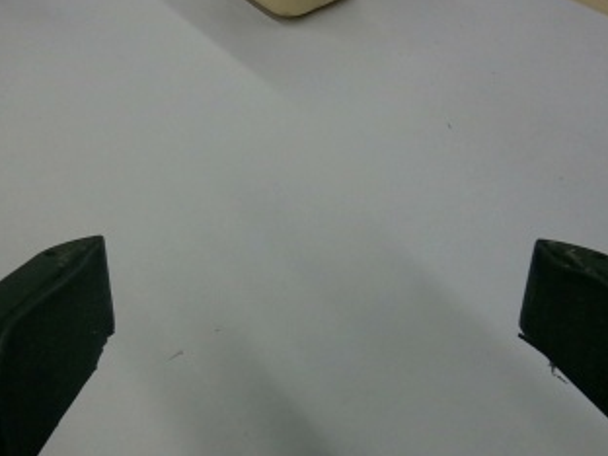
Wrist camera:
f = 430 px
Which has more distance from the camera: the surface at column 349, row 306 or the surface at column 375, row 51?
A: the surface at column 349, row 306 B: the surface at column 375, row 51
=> B: the surface at column 375, row 51
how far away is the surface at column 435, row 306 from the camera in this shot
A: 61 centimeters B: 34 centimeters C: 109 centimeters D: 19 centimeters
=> D: 19 centimeters
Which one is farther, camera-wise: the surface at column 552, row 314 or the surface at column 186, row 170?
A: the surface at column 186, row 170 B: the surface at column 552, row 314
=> A: the surface at column 186, row 170
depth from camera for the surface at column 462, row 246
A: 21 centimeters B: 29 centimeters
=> A: 21 centimeters
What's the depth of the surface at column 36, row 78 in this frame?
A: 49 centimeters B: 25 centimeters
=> B: 25 centimeters
